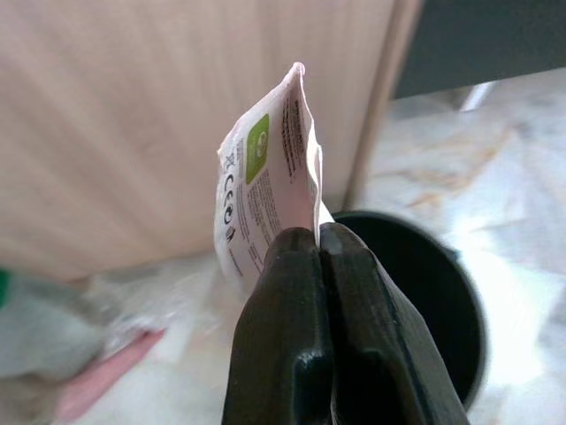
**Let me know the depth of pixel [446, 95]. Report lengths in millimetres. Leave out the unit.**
905

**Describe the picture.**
A dark gripper pinches a white packet with printed text and a green patch above a round black container on a marble-look floor, beside a pale wood-look panel.

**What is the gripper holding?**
a white printed packet

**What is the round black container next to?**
a pale wood-look panel

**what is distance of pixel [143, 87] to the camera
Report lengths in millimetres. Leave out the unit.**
312

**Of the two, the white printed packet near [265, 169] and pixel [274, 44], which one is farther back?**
pixel [274, 44]

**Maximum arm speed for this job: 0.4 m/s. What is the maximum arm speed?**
The maximum arm speed is 0.4 m/s.

